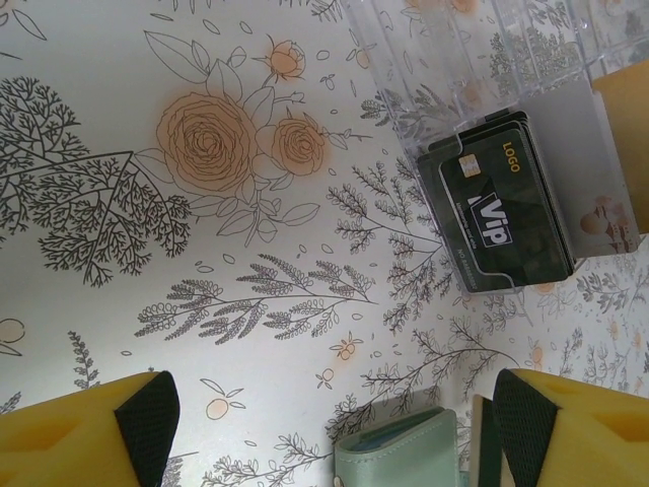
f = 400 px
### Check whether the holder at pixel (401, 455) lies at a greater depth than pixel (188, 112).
yes

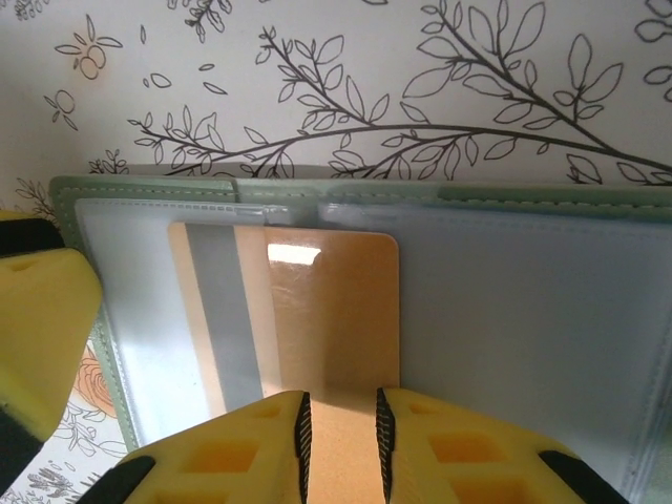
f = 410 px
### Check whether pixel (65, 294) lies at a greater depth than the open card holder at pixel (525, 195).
yes

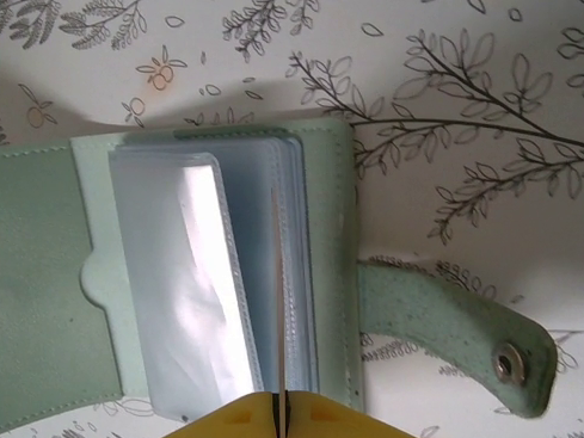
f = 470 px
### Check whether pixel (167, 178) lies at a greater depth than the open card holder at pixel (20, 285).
no

